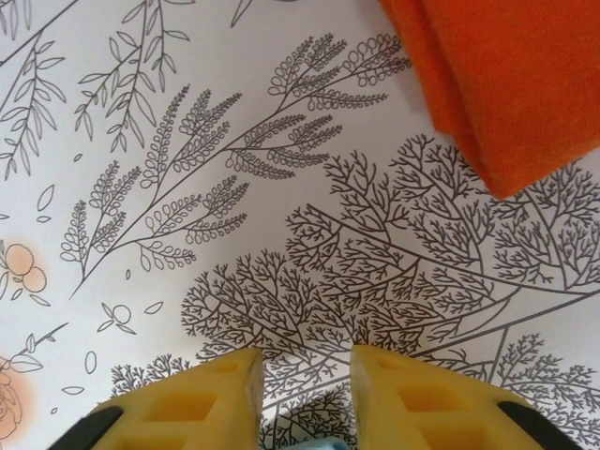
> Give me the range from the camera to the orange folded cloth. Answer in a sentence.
From where the picture was taken, the orange folded cloth is about 0.059 metres away.
